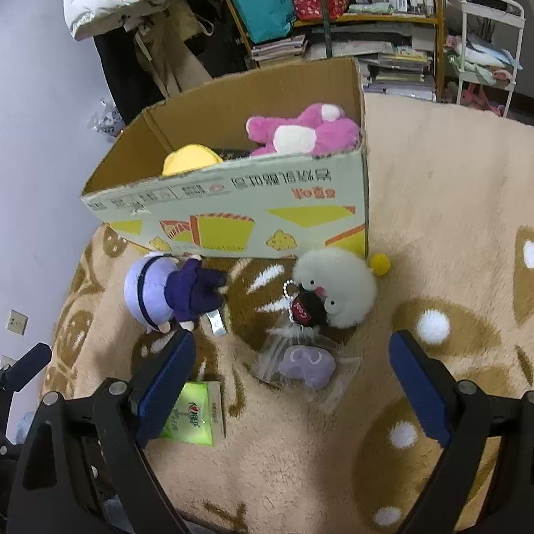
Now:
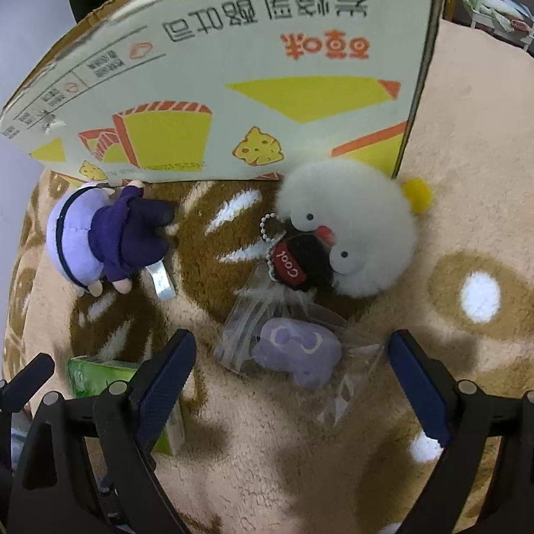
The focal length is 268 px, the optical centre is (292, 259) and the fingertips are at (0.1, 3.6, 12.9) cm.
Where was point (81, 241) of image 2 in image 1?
[159, 293]
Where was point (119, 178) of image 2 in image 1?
[181, 251]
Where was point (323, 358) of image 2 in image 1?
[323, 367]
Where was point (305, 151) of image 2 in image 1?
[309, 242]
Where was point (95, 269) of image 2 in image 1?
[167, 313]
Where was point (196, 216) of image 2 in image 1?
[240, 281]
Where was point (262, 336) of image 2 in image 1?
[284, 357]
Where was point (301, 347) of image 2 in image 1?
[309, 361]
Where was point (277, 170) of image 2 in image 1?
[293, 253]
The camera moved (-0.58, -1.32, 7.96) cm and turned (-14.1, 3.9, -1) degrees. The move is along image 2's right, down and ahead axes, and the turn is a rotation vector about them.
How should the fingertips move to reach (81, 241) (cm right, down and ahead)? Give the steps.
In image 1: (159, 293)
Lens distortion: too large to triangulate
Depth by eye ≈ 12.0 cm
Right of the camera ≈ -12.3 cm
Down from the camera ≈ -1.0 cm
Offset = (right, down, depth) - fingertips = (-12.3, -1.0, 12.0) - (0.1, 3.6, 12.9) = (-12.4, -4.6, -0.9) cm
Is that point where the fingertips would close? no
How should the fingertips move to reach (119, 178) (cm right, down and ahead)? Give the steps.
In image 1: (181, 251)
Lens distortion: too large to triangulate
Depth by eye ≈ 14.9 cm
Right of the camera ≈ -11.8 cm
Down from the camera ≈ -5.5 cm
Offset = (right, down, depth) - fingertips = (-11.8, -5.5, 14.9) - (0.1, 3.6, 12.9) = (-11.9, -9.1, 2.0) cm
Is that point where the fingertips would close? no
